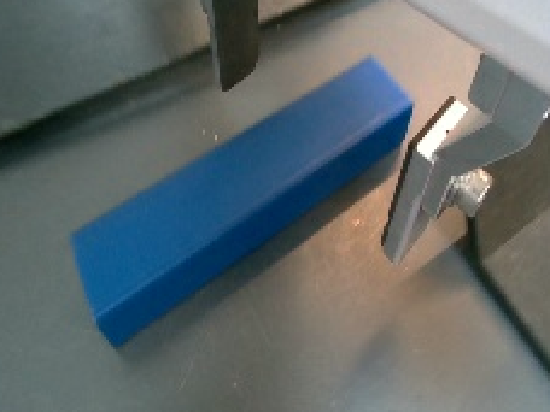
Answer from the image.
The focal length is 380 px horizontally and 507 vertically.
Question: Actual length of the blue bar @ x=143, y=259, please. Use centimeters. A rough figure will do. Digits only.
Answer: 15

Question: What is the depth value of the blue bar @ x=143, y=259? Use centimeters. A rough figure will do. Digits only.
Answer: 14

